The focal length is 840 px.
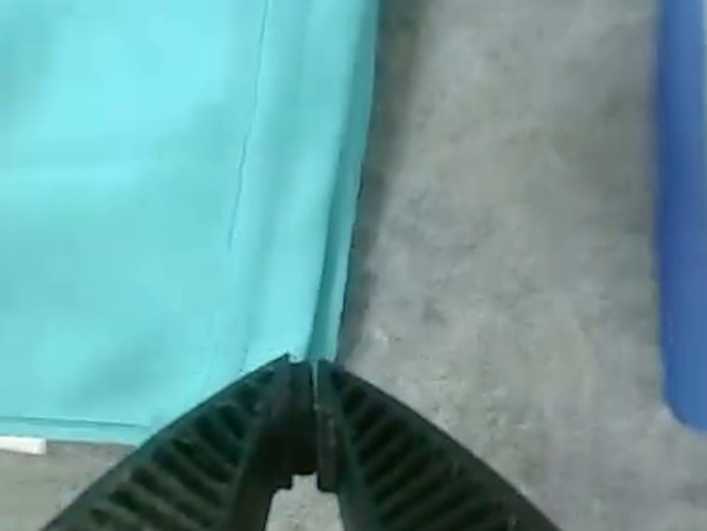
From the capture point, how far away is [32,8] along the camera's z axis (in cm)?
16.9

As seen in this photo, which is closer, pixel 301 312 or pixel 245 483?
pixel 245 483

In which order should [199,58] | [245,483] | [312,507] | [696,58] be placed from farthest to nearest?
[312,507], [199,58], [696,58], [245,483]

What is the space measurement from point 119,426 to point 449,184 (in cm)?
9.1

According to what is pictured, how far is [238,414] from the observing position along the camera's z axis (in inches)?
4.72

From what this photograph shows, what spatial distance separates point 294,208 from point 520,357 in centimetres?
5.9

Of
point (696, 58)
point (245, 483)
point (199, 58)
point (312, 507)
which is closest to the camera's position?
point (245, 483)

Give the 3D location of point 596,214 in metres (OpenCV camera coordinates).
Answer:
(0.050, -0.011, 0.174)

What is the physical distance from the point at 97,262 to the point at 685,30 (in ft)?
0.412

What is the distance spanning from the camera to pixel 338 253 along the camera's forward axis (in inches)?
6.96

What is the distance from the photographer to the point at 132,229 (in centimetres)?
17.9

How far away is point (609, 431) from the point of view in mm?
187

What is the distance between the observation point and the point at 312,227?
174 mm

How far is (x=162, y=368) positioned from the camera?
187 mm

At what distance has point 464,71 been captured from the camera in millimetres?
168

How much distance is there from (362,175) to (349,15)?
32mm

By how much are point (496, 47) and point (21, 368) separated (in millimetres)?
124

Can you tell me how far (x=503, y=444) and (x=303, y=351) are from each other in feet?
0.166

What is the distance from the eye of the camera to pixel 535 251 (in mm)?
177

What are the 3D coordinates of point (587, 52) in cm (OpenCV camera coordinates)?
(4.6, -4.2, 16.7)

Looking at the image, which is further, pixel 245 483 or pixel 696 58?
pixel 696 58

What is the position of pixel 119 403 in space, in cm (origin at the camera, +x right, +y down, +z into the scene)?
(-5.2, 3.1, 18.9)

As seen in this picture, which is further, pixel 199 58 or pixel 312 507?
pixel 312 507
